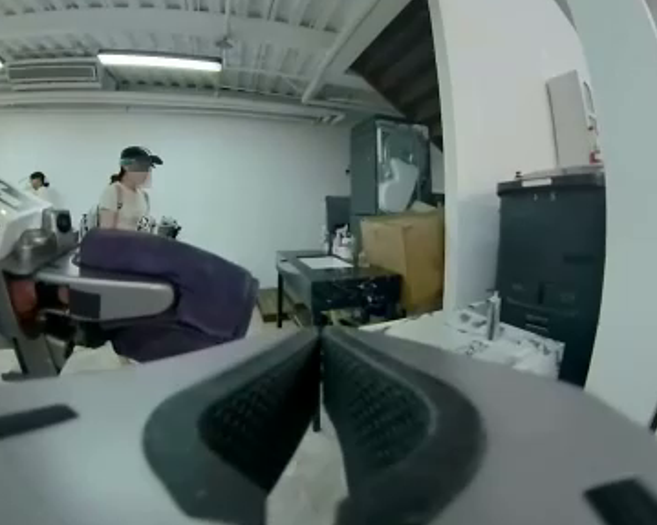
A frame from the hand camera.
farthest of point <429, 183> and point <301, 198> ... Point <301, 198>
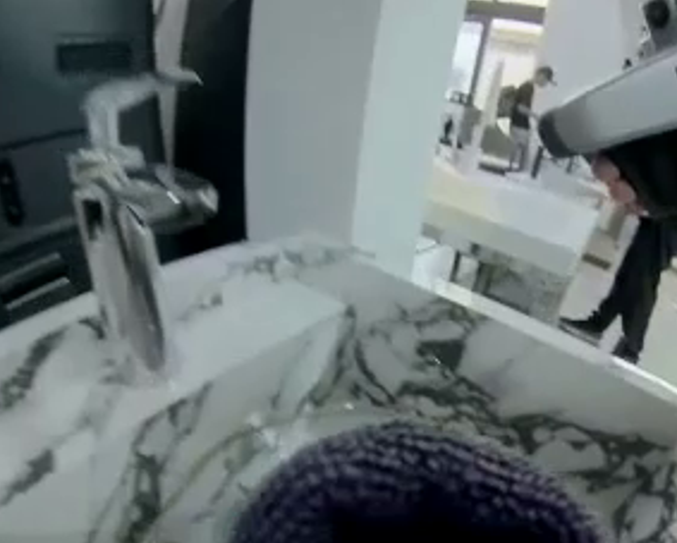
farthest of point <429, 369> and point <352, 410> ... Point <352, 410>
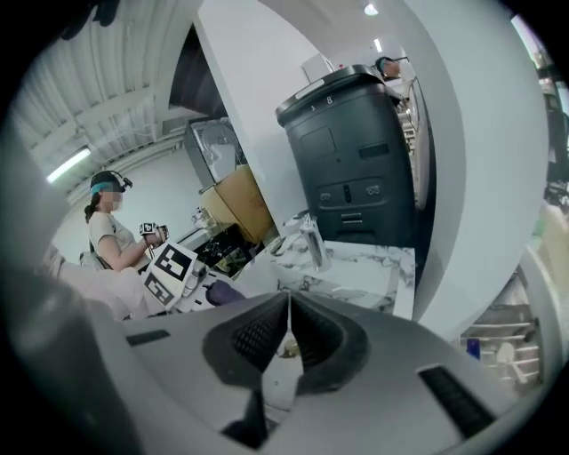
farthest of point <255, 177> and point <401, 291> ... Point <255, 177>
